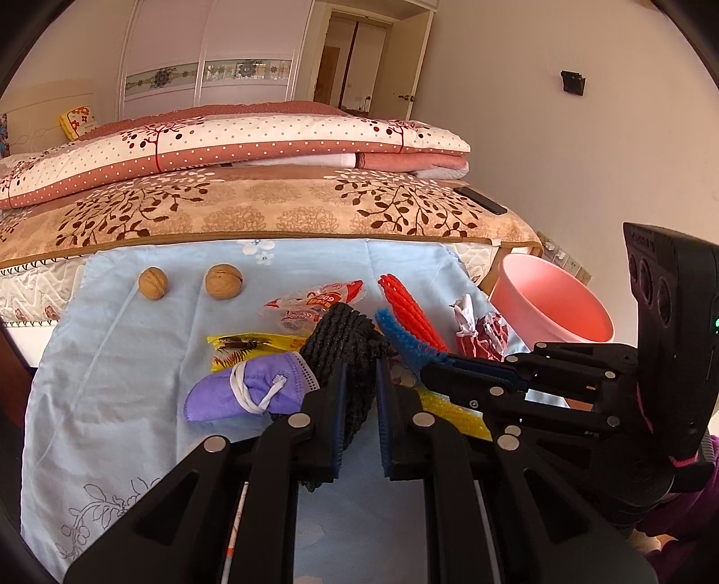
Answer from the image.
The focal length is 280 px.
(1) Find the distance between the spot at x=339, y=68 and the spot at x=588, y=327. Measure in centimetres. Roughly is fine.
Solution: It comes to 370 cm.
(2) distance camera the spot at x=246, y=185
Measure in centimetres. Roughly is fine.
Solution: 48 cm or so.
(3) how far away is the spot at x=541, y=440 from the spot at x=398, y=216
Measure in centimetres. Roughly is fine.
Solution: Somewhere around 48 cm.
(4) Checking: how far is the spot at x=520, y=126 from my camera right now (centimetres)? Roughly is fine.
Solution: It's 127 cm away.
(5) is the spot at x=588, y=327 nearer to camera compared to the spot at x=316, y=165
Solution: yes
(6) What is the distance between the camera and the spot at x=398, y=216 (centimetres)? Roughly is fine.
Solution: It's 51 cm away.
